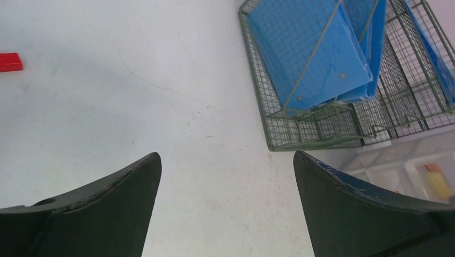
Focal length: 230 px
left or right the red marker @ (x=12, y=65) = left
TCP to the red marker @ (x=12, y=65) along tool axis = 0.098 m
